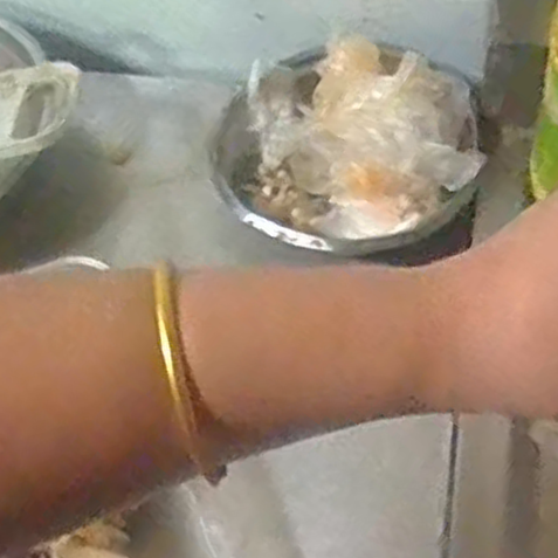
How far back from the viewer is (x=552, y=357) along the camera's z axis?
0.256 m

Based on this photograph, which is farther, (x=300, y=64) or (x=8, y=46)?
(x=8, y=46)

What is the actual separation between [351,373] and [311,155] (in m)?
0.420

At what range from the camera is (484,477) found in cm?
53.4

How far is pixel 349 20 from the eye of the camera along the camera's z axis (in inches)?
28.36

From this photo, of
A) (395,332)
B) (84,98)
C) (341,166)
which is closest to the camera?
(395,332)

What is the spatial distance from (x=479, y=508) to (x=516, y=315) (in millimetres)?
312

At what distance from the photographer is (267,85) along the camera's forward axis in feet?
2.320

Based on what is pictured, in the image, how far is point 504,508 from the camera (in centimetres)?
52.5

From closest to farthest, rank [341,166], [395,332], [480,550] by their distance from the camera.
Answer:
1. [395,332]
2. [480,550]
3. [341,166]

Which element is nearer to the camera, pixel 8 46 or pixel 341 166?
pixel 341 166

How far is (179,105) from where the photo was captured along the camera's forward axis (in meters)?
0.775

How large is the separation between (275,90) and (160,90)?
128 mm

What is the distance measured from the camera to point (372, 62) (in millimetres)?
684

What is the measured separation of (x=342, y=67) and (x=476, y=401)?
43.7 cm

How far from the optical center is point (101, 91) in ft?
2.589

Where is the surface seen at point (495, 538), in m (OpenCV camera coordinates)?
(0.130, 0.157, 0.522)

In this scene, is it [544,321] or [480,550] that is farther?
[480,550]

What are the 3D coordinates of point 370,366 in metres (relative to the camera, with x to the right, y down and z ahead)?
(0.026, 0.025, 0.252)

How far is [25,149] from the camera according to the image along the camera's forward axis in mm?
651

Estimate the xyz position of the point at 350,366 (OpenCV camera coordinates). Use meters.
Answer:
(0.021, 0.025, 0.252)

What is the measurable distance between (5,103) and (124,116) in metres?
0.117

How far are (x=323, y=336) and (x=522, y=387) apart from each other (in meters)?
0.063
